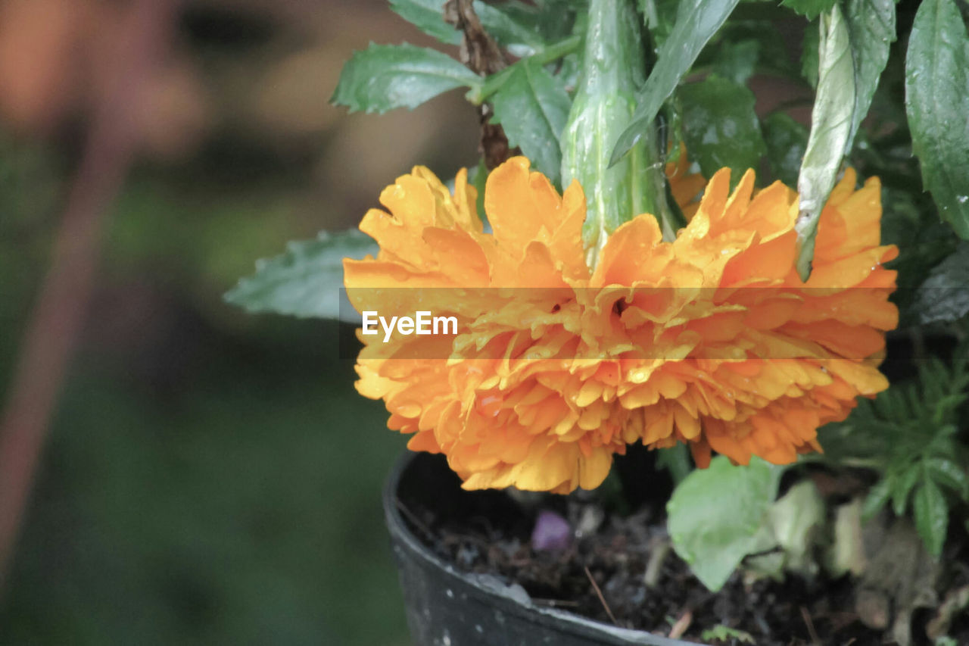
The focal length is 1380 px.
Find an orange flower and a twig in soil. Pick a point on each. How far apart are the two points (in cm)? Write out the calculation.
Orange flower: at (619, 324), depth ≈ 18.1 cm
Twig in soil: at (599, 596), depth ≈ 23.7 cm
Offset across the image ≈ 4.7 cm
Depth offset = 23.7 - 18.1 = 5.6 cm
Distance = sqrt(offset across the image^2 + depth offset^2) = sqrt(4.7^2 + 5.6^2) = 7.3 cm
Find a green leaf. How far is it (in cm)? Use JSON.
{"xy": [398, 78], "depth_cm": 22.7}
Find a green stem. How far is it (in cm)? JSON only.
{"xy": [536, 56], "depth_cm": 21.5}
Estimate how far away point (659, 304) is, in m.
0.18
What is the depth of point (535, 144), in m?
0.21
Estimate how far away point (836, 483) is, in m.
0.26
